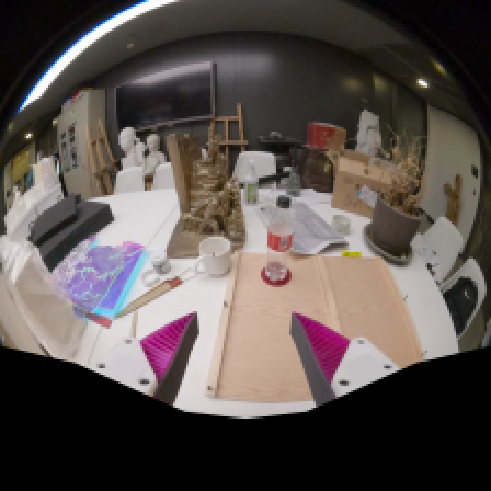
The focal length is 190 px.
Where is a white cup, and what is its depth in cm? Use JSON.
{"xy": [215, 259], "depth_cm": 50.0}
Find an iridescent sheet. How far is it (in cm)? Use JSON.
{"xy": [95, 279], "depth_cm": 46.8}
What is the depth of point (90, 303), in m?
0.392
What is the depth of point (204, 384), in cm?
30.5
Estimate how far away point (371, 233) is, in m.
0.669
